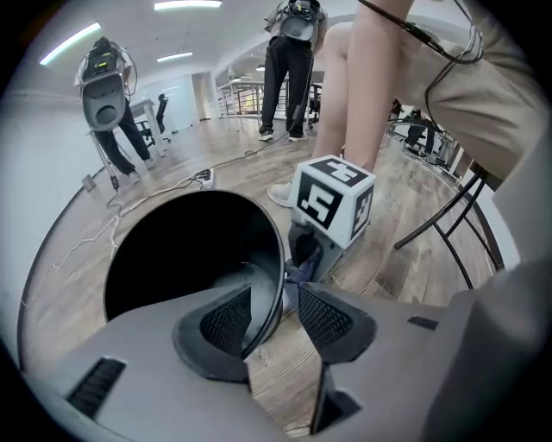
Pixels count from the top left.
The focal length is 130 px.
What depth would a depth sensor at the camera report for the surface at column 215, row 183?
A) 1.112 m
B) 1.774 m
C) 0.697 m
C) 0.697 m
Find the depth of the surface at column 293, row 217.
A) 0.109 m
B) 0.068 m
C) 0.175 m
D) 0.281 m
C) 0.175 m
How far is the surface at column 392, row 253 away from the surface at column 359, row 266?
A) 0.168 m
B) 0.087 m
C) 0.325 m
A) 0.168 m
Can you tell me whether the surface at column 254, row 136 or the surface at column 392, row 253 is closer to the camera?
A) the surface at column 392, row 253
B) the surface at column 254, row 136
A) the surface at column 392, row 253
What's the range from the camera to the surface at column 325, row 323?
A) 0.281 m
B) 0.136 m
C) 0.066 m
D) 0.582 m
C) 0.066 m
